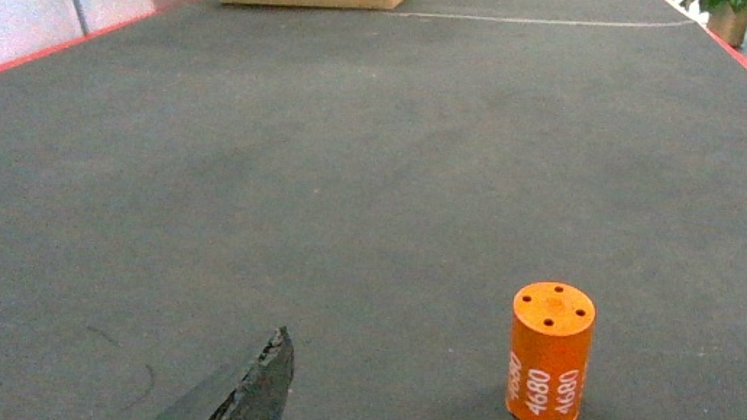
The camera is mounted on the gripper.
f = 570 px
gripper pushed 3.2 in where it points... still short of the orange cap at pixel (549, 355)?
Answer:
Yes
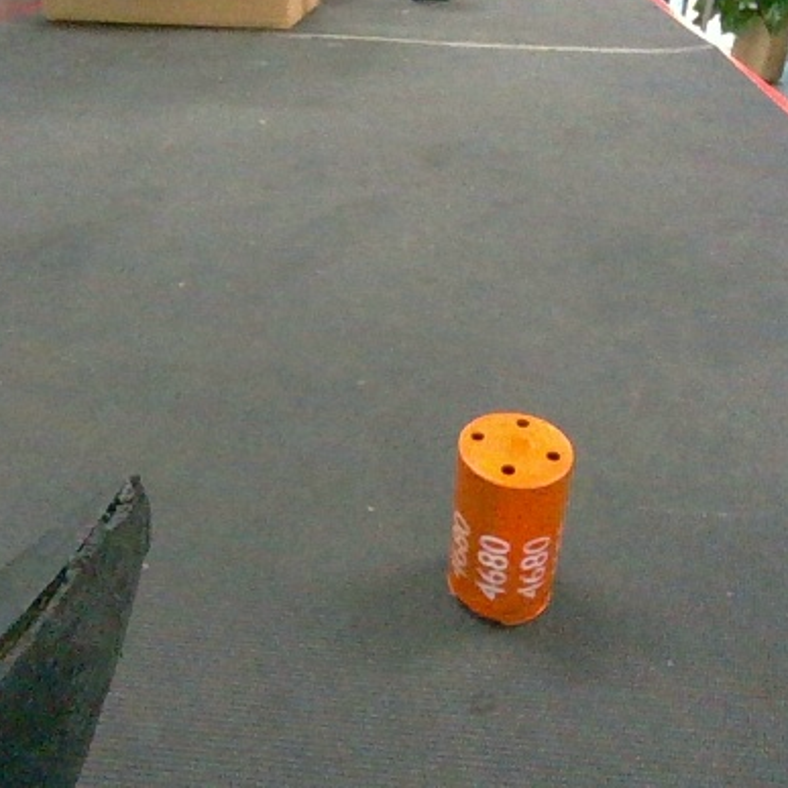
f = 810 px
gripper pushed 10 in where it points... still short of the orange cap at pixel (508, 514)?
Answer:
No
